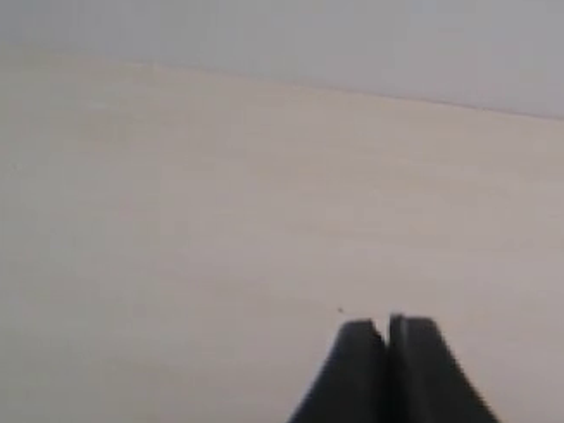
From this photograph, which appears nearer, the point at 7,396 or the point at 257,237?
the point at 7,396

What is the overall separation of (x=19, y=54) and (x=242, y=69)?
176 millimetres

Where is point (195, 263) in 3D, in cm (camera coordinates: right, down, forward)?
(-4.7, 2.8, 48.4)

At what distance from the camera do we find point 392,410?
95 mm

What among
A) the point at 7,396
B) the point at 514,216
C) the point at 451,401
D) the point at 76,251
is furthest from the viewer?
the point at 514,216

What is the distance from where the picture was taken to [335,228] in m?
0.525

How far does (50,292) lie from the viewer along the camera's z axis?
45.6 centimetres

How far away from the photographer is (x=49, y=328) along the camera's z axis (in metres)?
0.432

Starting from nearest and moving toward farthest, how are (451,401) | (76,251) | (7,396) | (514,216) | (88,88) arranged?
(451,401) → (7,396) → (76,251) → (514,216) → (88,88)

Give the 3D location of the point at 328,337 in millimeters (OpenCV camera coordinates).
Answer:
(24, 64, 438)

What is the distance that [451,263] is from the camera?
1.645 ft

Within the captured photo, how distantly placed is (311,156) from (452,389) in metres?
0.510

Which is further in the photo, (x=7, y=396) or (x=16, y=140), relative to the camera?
(x=16, y=140)

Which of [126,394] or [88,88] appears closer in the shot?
[126,394]

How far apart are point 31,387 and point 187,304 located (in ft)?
0.282

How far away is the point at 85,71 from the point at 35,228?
0.223m

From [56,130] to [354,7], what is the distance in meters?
0.240

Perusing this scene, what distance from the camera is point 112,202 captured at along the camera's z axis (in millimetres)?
530

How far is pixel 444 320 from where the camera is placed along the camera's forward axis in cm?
45.6

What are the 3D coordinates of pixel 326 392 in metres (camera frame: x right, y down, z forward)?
(0.005, 0.020, 0.095)

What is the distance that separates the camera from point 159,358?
0.419 m

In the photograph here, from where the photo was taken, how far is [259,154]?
597 mm

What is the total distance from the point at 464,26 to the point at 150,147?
0.262 meters
